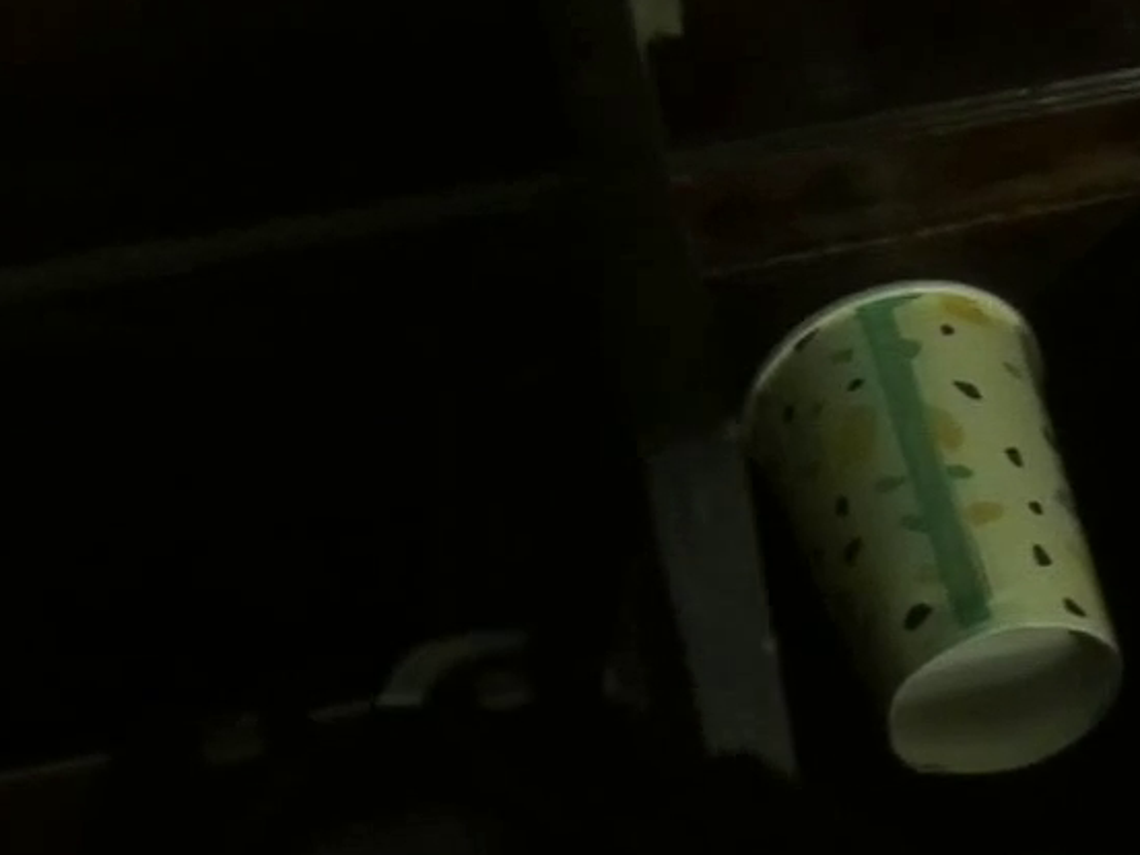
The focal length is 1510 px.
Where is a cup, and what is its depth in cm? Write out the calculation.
Position in the image: (893, 417)
Edge pixels: (864, 294), (993, 771)
Span in the image = √((993 - 864)² + (771 - 294)²) = 494 px
Actual span ≈ 12.6 cm
Distance from the camera = focal length · actual span / span in the image = 1510 · 12.6 / 494 = 38.5 cm
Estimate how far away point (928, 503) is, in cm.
36.4
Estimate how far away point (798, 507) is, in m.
0.393
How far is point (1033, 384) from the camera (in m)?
0.401
